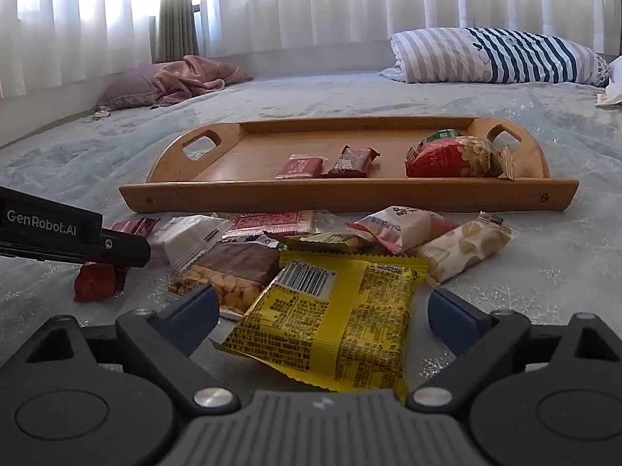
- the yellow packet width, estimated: 0.063m.
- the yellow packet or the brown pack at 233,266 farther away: The brown pack.
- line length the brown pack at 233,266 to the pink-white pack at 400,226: 0.092m.
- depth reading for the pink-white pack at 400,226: 0.204m.
